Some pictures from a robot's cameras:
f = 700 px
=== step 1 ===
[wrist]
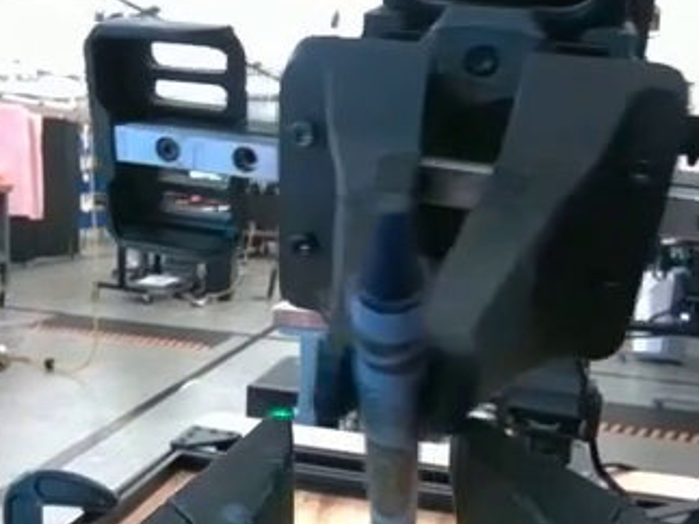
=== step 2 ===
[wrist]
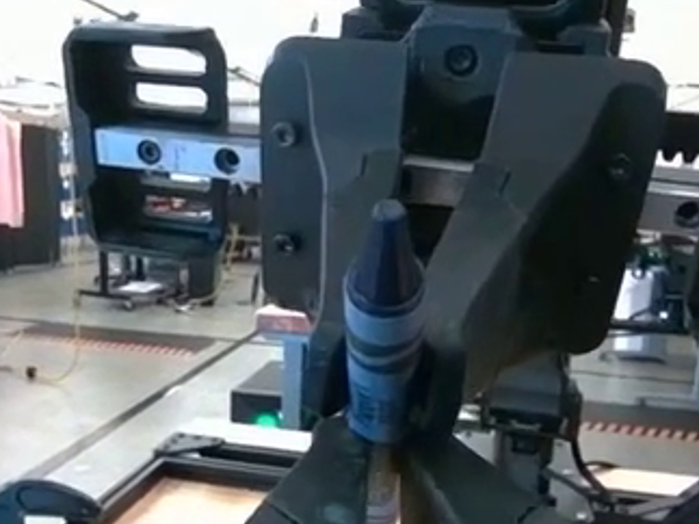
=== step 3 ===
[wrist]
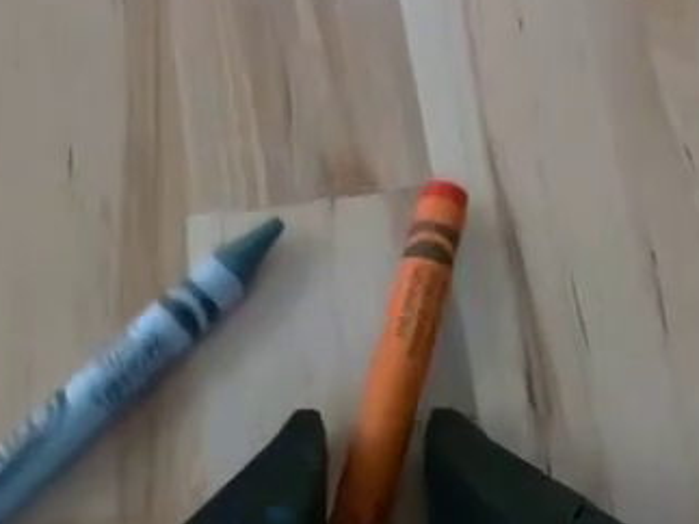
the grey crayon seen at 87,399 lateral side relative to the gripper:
Left
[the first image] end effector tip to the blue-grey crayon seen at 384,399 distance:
2.3 centimetres
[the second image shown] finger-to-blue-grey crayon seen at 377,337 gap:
3.3 centimetres
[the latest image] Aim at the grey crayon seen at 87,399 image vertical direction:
Up
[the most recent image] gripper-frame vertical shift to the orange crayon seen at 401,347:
2.5 centimetres up
